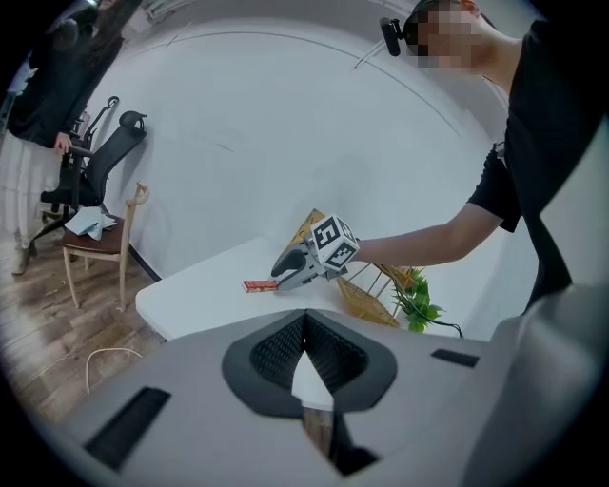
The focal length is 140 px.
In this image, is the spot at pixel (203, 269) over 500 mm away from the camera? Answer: No
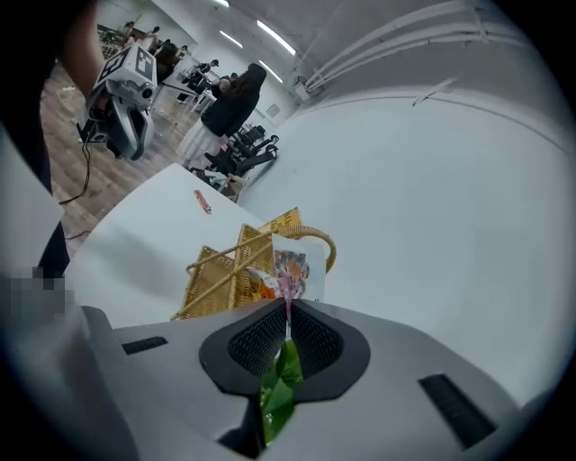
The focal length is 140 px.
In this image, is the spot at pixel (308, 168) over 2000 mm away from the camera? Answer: No
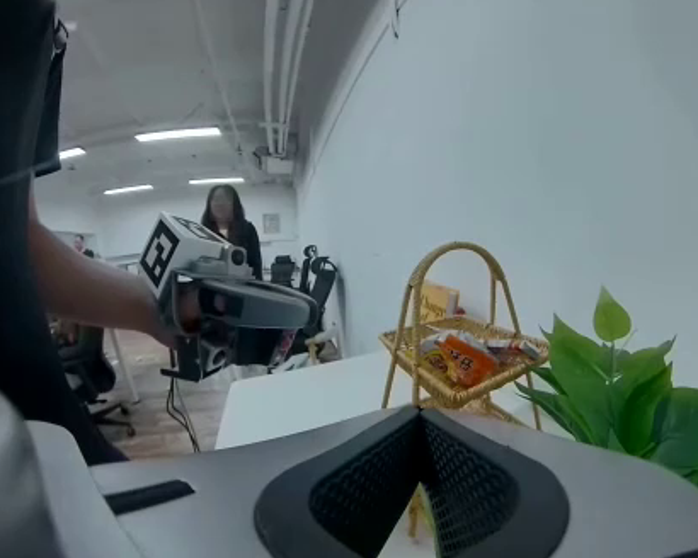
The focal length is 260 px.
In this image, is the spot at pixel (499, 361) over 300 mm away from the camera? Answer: No
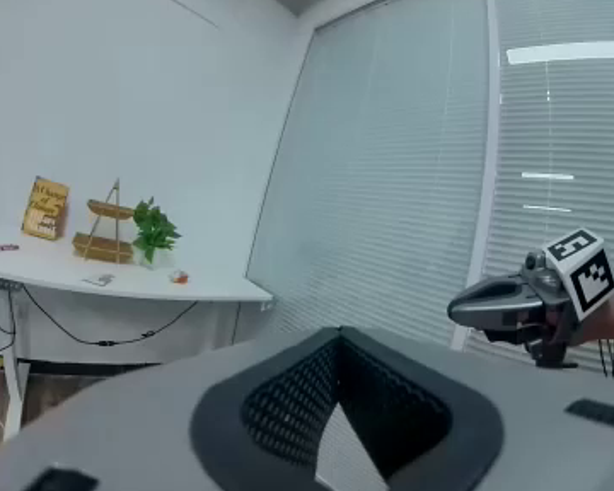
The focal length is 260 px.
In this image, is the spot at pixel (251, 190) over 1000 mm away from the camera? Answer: Yes
